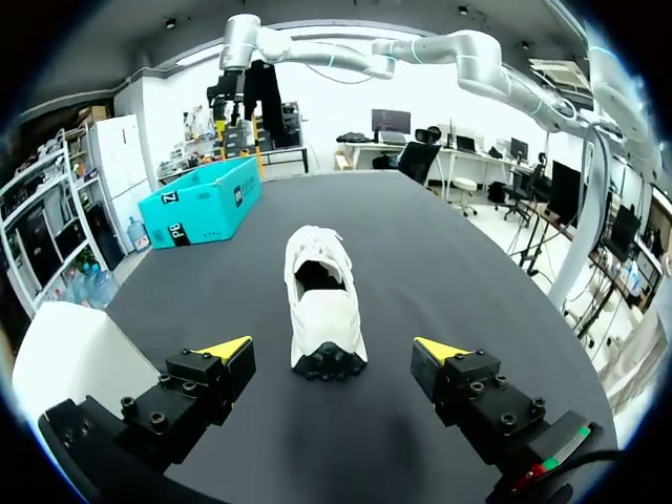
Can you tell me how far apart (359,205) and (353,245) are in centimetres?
24.2

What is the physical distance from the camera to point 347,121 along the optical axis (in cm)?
279.4

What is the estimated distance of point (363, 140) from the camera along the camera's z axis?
264.2 cm

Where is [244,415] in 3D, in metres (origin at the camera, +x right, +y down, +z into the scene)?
(-0.101, 0.177, 0.187)

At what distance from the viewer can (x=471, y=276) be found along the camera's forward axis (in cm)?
36.8

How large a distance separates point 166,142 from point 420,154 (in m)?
3.786

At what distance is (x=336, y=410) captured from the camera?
199 millimetres

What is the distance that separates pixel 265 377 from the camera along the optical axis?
0.762ft

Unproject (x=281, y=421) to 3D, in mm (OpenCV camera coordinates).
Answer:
(-56, 176, 186)

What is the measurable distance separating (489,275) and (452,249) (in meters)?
0.110

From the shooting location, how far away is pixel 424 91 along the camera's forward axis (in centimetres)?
253.0

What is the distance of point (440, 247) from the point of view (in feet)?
1.498

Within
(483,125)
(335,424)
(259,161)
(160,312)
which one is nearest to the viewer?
(335,424)

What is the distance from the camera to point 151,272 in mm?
418

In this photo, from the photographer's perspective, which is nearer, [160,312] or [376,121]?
[160,312]

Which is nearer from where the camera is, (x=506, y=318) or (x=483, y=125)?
(x=506, y=318)

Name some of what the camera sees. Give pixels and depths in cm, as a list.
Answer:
- shoe (323, 302): 19.1 cm

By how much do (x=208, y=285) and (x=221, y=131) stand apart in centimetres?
278.7
